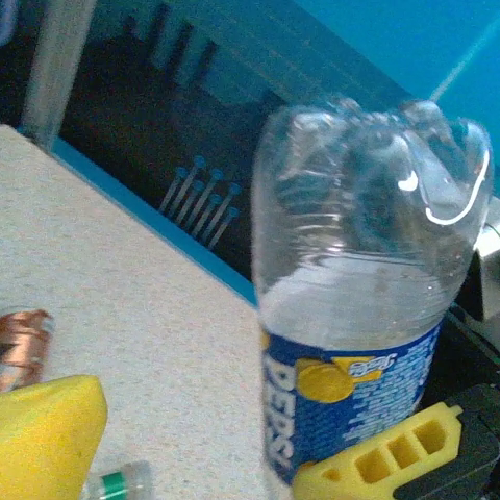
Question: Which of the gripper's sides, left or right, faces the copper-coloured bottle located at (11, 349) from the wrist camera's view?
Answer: left

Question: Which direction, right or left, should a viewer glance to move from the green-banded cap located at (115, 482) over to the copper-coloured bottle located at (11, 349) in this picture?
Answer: left

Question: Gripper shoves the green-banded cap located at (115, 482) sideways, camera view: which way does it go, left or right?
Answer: left

